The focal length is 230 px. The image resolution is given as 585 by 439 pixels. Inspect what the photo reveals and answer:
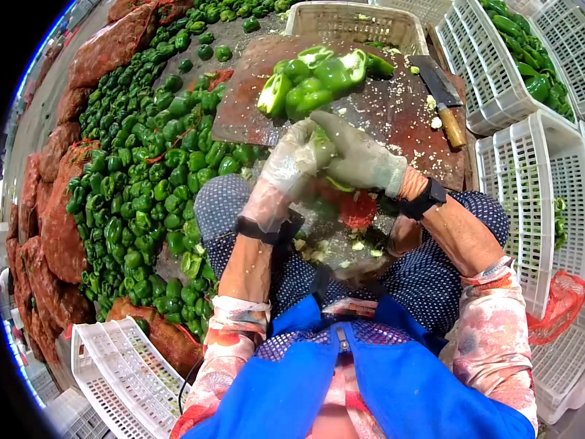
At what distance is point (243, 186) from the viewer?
34.2 cm

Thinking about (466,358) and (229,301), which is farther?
(229,301)

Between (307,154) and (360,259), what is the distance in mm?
514

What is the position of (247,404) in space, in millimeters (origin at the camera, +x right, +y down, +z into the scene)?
(-53, 173, 158)

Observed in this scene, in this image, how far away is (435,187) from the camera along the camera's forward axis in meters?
0.217

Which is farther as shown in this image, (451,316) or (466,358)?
(451,316)

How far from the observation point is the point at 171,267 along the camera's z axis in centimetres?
77.7

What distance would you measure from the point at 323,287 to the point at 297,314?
0.301 ft

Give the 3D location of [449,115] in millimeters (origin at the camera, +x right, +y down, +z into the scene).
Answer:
(298, -213, 329)

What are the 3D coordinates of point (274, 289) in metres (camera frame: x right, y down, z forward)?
(-0.034, 0.119, 0.373)

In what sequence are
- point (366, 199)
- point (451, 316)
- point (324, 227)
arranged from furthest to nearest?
1. point (324, 227)
2. point (366, 199)
3. point (451, 316)

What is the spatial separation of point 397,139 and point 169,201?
2.228 feet

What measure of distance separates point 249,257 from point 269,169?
11.4cm

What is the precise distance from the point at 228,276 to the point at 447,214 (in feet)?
0.953

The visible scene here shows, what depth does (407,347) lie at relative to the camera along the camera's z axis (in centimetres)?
19.5

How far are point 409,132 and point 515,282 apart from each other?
0.326 meters

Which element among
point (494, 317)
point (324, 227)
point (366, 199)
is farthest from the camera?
point (324, 227)

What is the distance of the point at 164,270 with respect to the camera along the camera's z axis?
780 mm

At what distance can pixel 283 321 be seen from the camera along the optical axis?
347 mm

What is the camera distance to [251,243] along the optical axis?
285 millimetres

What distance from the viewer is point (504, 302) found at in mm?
153

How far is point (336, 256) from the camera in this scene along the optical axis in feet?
2.293
